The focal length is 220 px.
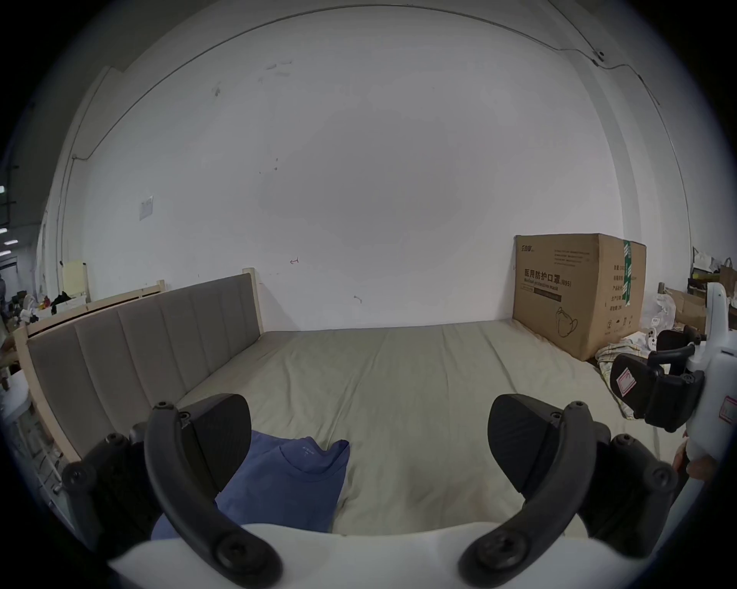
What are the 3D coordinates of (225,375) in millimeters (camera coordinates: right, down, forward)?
(-550, 307, 683)

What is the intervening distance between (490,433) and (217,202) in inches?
59.45

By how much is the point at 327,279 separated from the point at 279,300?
307 mm

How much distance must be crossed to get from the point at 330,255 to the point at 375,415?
823 mm

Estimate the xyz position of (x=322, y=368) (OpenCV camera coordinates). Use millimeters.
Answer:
(-169, 266, 755)

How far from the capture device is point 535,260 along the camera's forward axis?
89.5 centimetres

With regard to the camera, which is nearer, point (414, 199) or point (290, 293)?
point (414, 199)

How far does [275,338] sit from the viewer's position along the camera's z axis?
1073mm

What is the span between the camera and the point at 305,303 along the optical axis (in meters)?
1.160

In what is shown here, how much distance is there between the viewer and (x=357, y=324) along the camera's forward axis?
117.5 cm

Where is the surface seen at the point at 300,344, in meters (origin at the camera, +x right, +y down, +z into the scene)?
(-0.326, 0.231, 0.990)

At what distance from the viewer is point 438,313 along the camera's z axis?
1.149 m

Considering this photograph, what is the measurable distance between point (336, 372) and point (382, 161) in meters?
1.022

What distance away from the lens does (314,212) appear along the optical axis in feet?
3.485

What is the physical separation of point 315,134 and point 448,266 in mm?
1032

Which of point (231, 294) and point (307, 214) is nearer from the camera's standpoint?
point (231, 294)

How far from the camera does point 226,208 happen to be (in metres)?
1.049

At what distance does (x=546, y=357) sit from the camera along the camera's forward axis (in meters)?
0.648

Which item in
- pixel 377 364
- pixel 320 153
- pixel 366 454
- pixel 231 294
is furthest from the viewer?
pixel 320 153

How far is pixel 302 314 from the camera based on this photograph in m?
1.173

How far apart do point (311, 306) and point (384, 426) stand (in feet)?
2.711

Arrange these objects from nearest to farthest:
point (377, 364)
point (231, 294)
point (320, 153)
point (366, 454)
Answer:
1. point (366, 454)
2. point (377, 364)
3. point (231, 294)
4. point (320, 153)

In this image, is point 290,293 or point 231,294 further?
point 290,293
